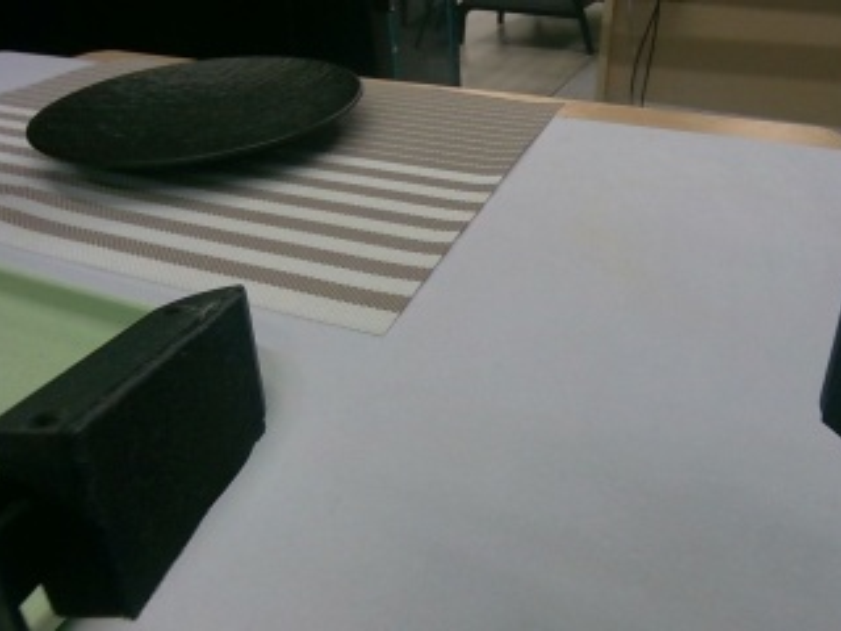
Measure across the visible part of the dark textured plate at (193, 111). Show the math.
True size ≈ 20.4 cm
Edges: (26, 132), (361, 93)
Size in the image = √((361 - 26)² + (132 - 93)²) = 337 px
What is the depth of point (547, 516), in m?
0.17
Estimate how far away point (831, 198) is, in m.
0.32
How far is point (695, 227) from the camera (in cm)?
29.3
